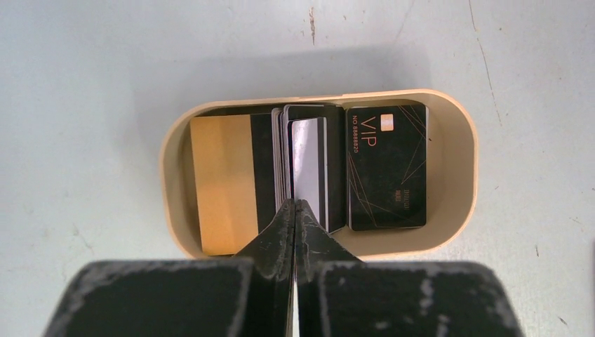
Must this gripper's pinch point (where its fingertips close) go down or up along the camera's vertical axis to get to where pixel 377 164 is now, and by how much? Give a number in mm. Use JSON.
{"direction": "up", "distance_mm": 21}

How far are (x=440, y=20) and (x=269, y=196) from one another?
17.2 cm

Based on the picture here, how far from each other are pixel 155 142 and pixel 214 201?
0.068 m

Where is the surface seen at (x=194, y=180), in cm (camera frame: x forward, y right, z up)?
(19.5, -6.8, -0.7)

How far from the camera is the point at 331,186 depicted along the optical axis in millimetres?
193

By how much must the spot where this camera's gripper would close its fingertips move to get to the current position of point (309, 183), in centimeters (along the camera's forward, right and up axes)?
(2.8, 0.7, 1.0)

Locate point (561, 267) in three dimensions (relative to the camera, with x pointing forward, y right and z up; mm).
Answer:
(247, 217, -80)

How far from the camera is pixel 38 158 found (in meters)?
0.207

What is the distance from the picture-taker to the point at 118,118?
0.677 ft

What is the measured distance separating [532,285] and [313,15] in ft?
0.905

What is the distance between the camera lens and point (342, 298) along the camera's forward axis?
3.1cm

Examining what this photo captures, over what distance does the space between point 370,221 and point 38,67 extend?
0.806ft

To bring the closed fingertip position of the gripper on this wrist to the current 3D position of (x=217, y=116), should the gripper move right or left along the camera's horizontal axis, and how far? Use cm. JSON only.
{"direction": "left", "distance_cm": 4.6}

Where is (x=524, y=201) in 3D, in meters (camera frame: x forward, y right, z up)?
(0.236, 0.178, -0.025)

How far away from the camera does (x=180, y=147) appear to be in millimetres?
185

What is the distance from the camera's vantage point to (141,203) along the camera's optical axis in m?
0.216

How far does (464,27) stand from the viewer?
21.3 centimetres

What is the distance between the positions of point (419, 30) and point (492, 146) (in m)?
0.103

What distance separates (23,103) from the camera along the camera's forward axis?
0.659 feet

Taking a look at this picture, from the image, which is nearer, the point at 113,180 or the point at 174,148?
the point at 174,148

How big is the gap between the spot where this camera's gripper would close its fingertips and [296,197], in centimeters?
2.3

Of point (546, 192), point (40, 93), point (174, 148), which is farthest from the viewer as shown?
point (546, 192)

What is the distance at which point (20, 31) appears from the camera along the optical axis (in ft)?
0.638

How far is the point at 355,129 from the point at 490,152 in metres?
0.112

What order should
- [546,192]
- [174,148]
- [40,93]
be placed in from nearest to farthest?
[174,148], [40,93], [546,192]

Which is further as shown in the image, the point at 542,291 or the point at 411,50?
the point at 542,291

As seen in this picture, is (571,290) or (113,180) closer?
(113,180)
